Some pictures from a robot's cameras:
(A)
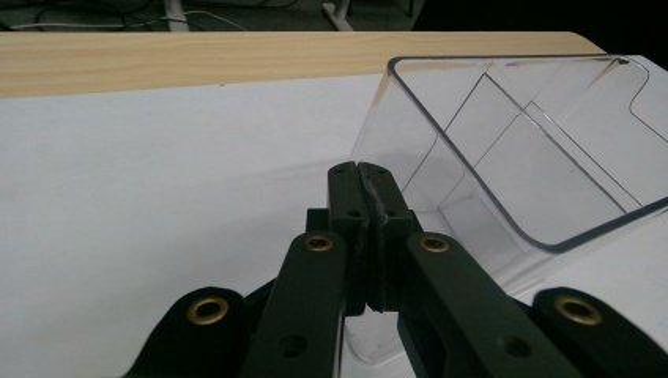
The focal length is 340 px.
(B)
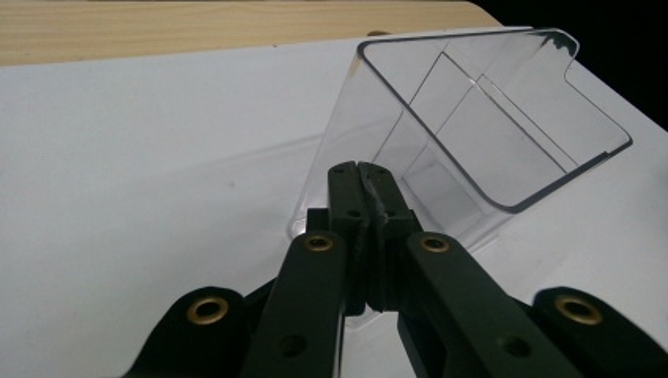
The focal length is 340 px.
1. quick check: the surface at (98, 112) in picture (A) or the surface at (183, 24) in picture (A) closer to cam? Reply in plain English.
Between the surface at (98, 112) in picture (A) and the surface at (183, 24) in picture (A), the one more in the foreground is the surface at (98, 112) in picture (A).
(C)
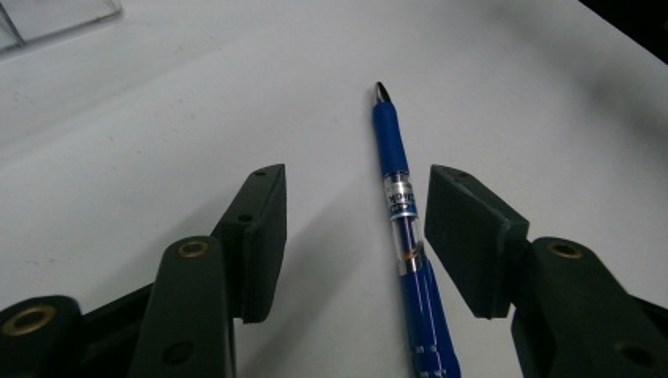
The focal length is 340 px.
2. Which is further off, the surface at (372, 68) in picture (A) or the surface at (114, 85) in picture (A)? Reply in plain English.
Depth comparison of the surface at (372, 68) in picture (A) and the surface at (114, 85) in picture (A): the farther is the surface at (372, 68) in picture (A).
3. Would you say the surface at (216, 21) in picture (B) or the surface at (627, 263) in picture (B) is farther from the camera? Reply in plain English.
Between the surface at (216, 21) in picture (B) and the surface at (627, 263) in picture (B), the object deeper in the scene is the surface at (216, 21) in picture (B).
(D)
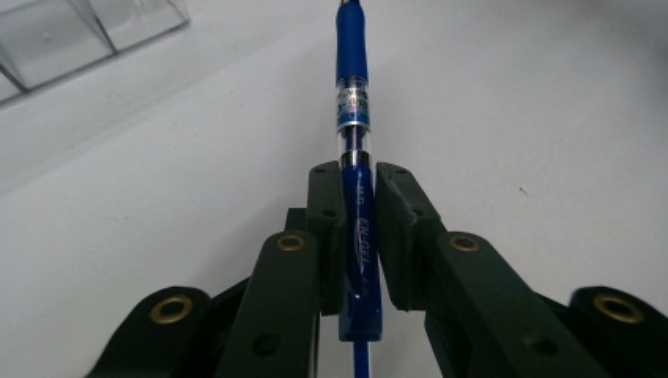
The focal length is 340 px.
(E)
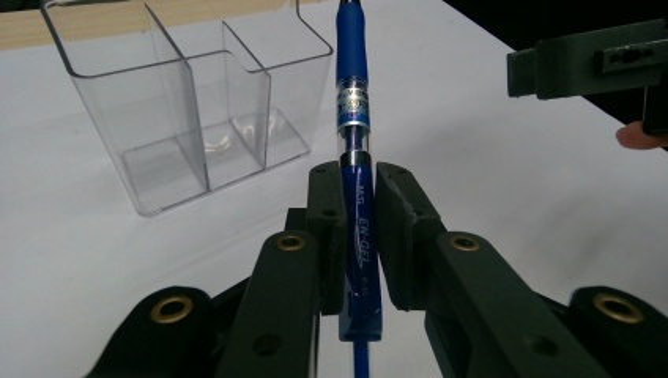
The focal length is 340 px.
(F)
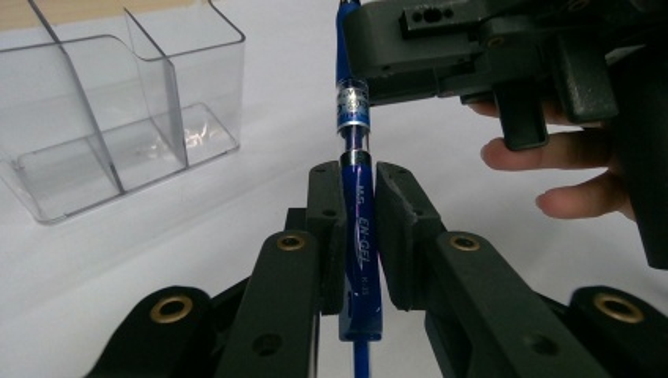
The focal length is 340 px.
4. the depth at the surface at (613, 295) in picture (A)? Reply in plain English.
The surface at (613, 295) in picture (A) is at a depth of 199 mm.
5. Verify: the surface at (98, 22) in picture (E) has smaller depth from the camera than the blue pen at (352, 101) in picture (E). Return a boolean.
false
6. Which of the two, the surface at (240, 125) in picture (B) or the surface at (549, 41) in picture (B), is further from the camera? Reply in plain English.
Between the surface at (240, 125) in picture (B) and the surface at (549, 41) in picture (B), the greater distance from the camera belongs to the surface at (240, 125) in picture (B).
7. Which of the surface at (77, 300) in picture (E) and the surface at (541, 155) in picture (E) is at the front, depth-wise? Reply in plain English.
Of the surface at (77, 300) in picture (E) and the surface at (541, 155) in picture (E), the lower depth value goes to the surface at (77, 300) in picture (E).
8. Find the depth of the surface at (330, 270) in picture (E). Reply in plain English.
The surface at (330, 270) in picture (E) sits 78 mm from the camera.
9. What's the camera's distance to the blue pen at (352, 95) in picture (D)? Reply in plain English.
Seen from the camera, the blue pen at (352, 95) in picture (D) lies at a depth of 104 mm.
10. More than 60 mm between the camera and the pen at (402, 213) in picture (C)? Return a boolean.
true
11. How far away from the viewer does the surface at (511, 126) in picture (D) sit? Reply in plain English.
Relative to the camera, the surface at (511, 126) in picture (D) sits at a depth of 176 mm.
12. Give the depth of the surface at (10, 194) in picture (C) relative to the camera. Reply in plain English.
The surface at (10, 194) in picture (C) lies at roughly 110 mm from the camera.
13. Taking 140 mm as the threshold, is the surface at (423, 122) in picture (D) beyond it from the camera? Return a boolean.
true
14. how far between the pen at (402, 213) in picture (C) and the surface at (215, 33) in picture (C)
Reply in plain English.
The distance of the pen at (402, 213) in picture (C) from the surface at (215, 33) in picture (C) is about 125 mm.
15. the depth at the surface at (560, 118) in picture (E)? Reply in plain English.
Relative to the camera, the surface at (560, 118) in picture (E) sits at a depth of 361 mm.
